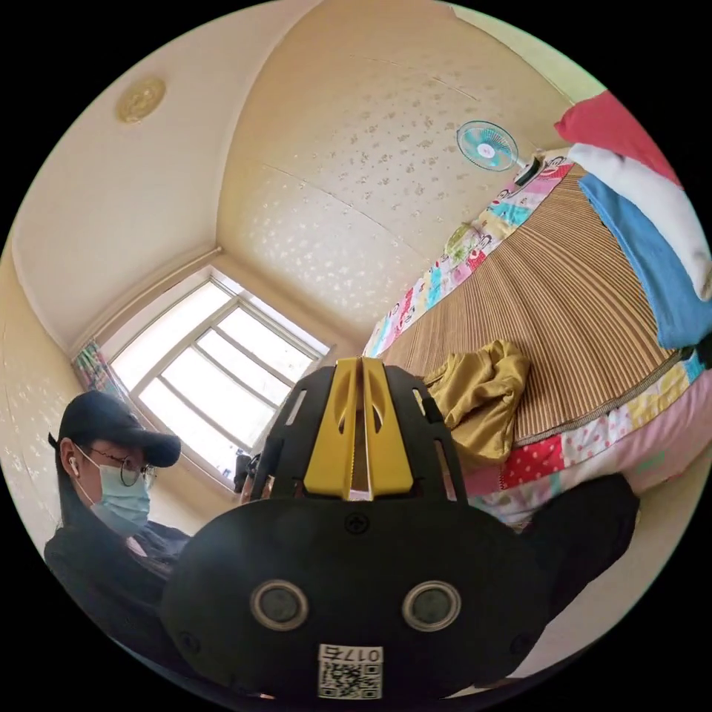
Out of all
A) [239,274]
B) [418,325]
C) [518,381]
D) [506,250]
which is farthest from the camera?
[239,274]

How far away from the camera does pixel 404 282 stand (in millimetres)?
1742

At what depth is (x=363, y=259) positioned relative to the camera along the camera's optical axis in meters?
1.739

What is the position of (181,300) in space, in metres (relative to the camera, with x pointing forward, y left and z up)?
(2.000, 2.216, 0.796)

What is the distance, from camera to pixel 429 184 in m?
1.093

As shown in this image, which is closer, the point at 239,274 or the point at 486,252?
the point at 486,252

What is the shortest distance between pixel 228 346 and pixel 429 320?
2.063m

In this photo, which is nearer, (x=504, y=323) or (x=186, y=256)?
(x=504, y=323)

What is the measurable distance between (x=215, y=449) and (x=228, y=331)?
130.6 cm

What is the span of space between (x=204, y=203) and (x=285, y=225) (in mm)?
1145

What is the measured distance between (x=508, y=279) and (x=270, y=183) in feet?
7.044

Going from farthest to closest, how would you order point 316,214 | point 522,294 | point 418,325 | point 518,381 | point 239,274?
point 239,274
point 316,214
point 418,325
point 522,294
point 518,381

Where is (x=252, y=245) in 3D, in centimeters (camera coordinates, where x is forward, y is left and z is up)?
(203.1, 122.5, 138.0)

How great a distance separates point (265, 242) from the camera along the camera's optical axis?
194.9 centimetres

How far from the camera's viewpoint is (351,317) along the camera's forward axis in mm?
2285

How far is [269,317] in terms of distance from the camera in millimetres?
2368

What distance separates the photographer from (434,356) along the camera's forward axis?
703 mm

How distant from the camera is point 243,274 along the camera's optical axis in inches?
88.71

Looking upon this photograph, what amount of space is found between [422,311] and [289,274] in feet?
5.572

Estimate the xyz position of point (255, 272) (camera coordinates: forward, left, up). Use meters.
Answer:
(2.313, 1.288, 1.147)

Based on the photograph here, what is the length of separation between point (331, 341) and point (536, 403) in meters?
2.243

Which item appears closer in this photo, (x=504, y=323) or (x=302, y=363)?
(x=504, y=323)

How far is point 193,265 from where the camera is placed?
2.000m
